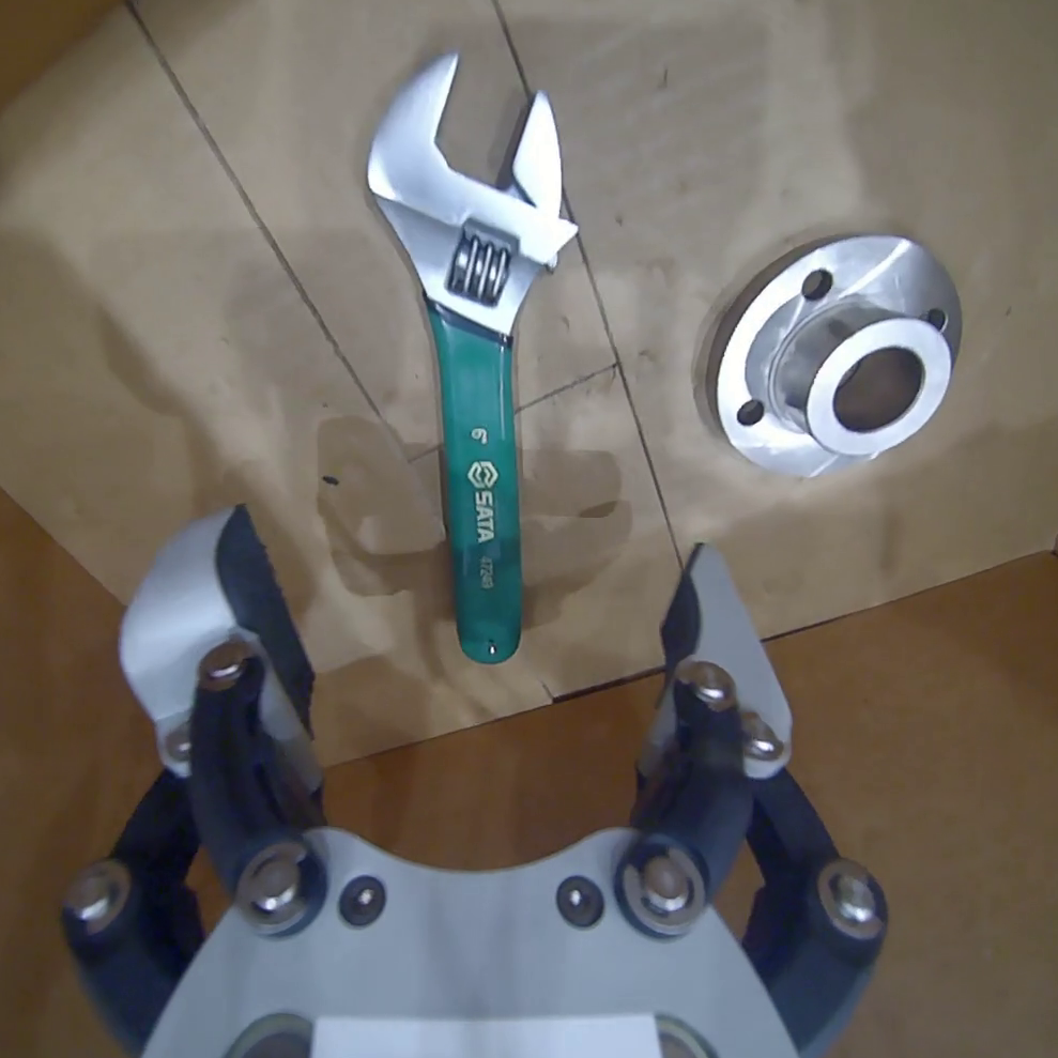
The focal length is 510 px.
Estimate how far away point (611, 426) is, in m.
0.137
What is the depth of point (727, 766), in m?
0.078
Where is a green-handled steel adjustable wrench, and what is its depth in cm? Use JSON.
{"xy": [479, 242], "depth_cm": 10.8}
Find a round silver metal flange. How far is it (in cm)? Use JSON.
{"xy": [831, 359], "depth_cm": 10.2}
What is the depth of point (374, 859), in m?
0.061
